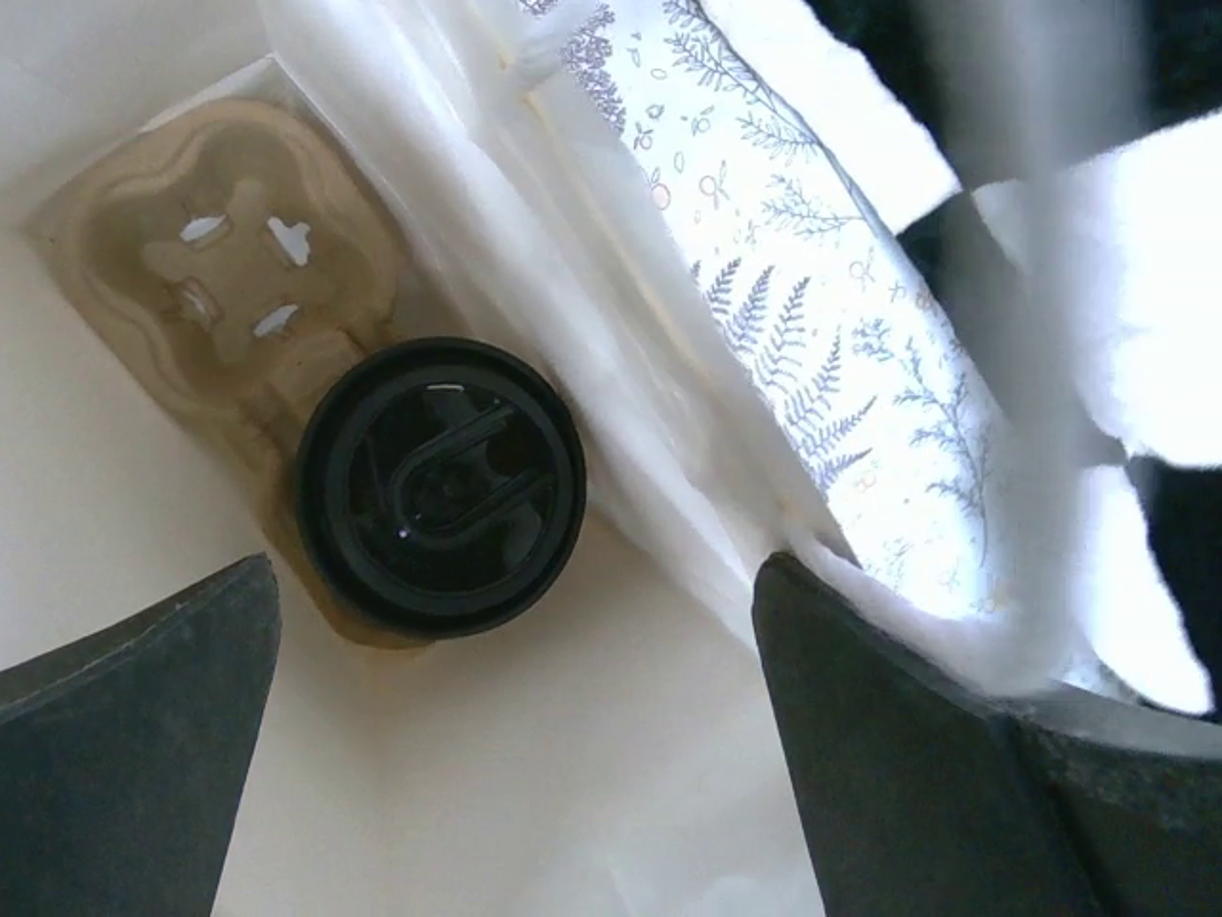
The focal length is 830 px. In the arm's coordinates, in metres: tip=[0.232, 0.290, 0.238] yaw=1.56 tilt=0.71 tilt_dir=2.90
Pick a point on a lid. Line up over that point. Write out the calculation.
Lid: at (442, 457)
Spot straight below the gripper: (449, 461)
Error right in the image ≈ -0.002 m
Error up in the image ≈ 0.001 m
Image right, in the arm's axes = (cos(yaw), sin(yaw)) = (cos(1.56), sin(1.56)) = (0.011, 1.000)
Image up, in the arm's axes = (-sin(yaw), cos(yaw)) = (-1.000, 0.011)
Move = error right × image right + error up × image up = -0.002 × (0.011, 1.000) + 0.001 × (-1.000, 0.011) = (-0.001, -0.002) m
New position = tip + move = (0.232, 0.290) + (-0.001, -0.002) = (0.231, 0.288) m
Length of the move = √((-0.001)² + (-0.002)²) = 0.002 m
Lined up to begin with (within 0.02 m)? 0.002 < 0.02, so yes
